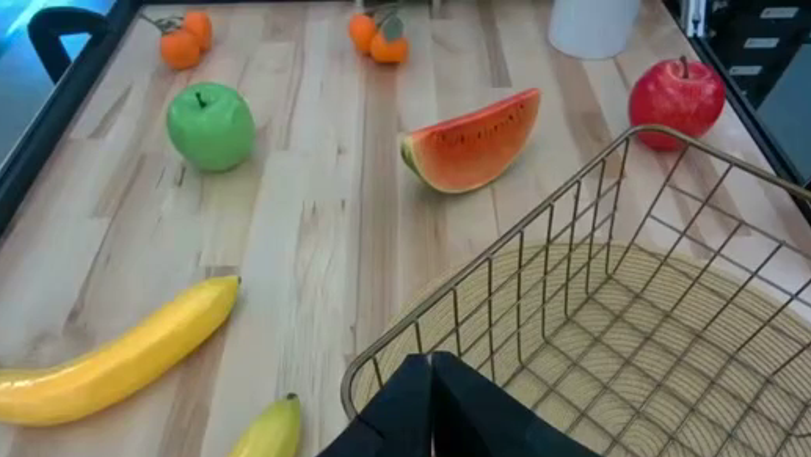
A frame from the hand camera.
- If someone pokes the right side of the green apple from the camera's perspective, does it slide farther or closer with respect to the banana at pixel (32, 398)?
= closer
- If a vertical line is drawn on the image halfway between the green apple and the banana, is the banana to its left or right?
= left
